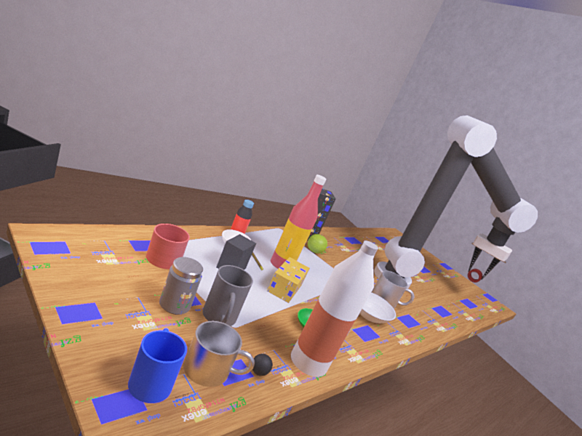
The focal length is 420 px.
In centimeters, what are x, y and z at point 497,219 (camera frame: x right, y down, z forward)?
(71.4, 0.6, 146.2)

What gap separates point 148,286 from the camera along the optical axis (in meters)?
0.957

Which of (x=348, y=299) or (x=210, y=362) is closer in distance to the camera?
(x=210, y=362)

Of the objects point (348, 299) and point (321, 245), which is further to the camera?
point (321, 245)

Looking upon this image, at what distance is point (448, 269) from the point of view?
1877 millimetres

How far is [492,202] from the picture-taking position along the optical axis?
58.57 inches

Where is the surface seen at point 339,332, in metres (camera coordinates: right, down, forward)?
(0.099, 0.233, 0.863)

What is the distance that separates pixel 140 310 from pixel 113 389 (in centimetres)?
20.8

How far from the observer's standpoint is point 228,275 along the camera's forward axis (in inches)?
38.09

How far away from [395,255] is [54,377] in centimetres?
142.1

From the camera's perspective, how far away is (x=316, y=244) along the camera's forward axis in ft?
4.715

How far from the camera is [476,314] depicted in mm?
1549

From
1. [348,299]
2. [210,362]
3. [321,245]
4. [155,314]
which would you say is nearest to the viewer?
[210,362]

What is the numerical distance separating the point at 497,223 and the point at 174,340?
118.8 centimetres

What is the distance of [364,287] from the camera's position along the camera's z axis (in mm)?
827

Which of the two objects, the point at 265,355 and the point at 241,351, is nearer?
the point at 241,351

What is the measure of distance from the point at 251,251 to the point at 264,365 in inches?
15.33

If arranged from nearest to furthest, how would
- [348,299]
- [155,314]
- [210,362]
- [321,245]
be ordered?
1. [210,362]
2. [348,299]
3. [155,314]
4. [321,245]

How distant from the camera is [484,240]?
150.6cm

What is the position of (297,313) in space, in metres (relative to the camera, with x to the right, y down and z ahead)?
(0.017, 0.238, 1.055)

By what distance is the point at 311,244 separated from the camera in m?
1.446

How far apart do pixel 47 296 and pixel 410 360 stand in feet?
2.904

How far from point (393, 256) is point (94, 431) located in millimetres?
1070
